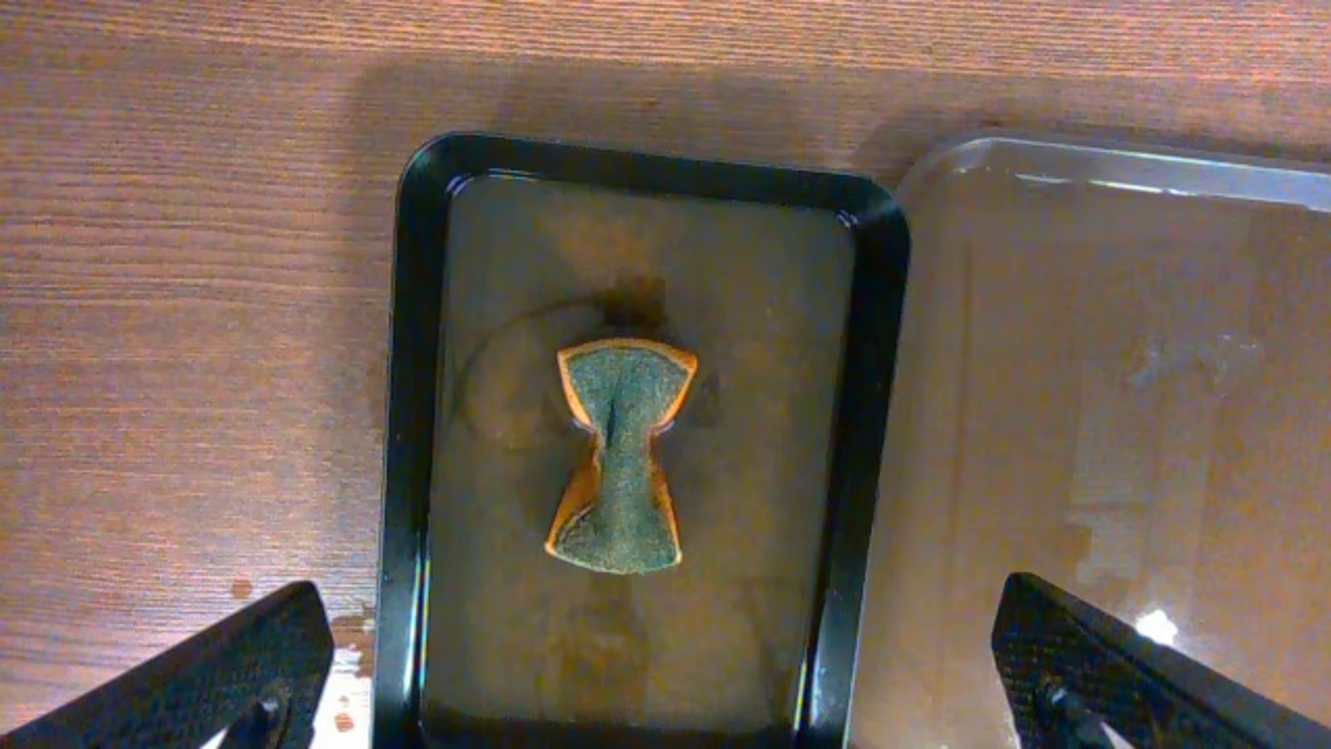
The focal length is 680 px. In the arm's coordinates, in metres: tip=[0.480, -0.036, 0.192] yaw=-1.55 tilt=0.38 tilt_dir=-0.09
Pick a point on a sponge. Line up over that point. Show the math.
Sponge: at (627, 375)
Where the gripper would land: (645, 429)
Gap right in the image ≈ -0.008 m
Gap up in the image ≈ 0.021 m
Image right, in the arm's axes = (cos(yaw), sin(yaw)) = (cos(-1.55), sin(-1.55)) = (0.021, -1.000)
Image up, in the arm's axes = (-sin(yaw), cos(yaw)) = (1.000, 0.021)
Move = gap right × image right + gap up × image up = -0.008 × (0.021, -1.000) + 0.021 × (1.000, 0.021) = (0.021, 0.008) m
New position = tip + move = (0.480, -0.036) + (0.021, 0.008) = (0.501, -0.028) m
Distance to move = √(0.021² + 0.008²) = 0.022 m
Lined up before moving (within 0.02 m)? 0.022 ≥ 0.02, so no
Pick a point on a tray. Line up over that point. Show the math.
Tray: at (770, 238)
Where the gripper would land: (645, 429)
Gap right in the image ≈ 0.053 m
Gap up in the image ≈ 0.078 m
Image right, in the arm's axes = (cos(yaw), sin(yaw)) = (cos(-1.55), sin(-1.55)) = (0.021, -1.000)
Image up, in the arm's axes = (-sin(yaw), cos(yaw)) = (1.000, 0.021)
Move = gap right × image right + gap up × image up = 0.053 × (0.021, -1.000) + 0.078 × (1.000, 0.021) = (0.079, -0.051) m
New position = tip + move = (0.480, -0.036) + (0.079, -0.051) = (0.559, -0.087) m
Distance to move = √(0.079² + (-0.051)²) = 0.094 m
Lined up before moving (within 0.02 m)? 0.094 ≥ 0.02, so no
